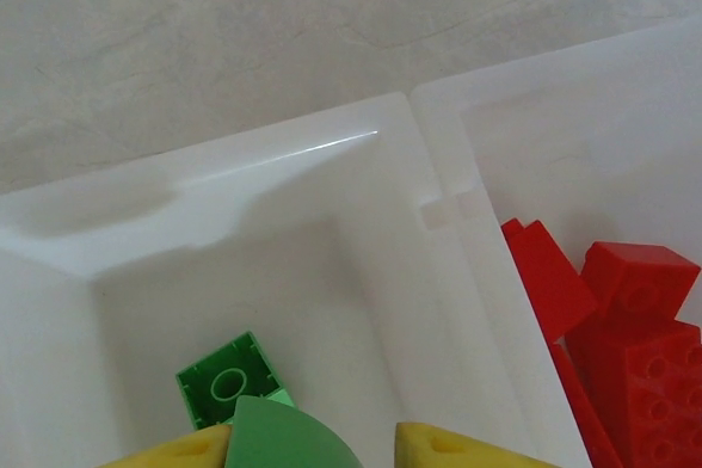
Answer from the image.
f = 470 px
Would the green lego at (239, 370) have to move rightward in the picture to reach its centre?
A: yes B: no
A: yes
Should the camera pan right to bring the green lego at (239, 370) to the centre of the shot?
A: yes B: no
B: no
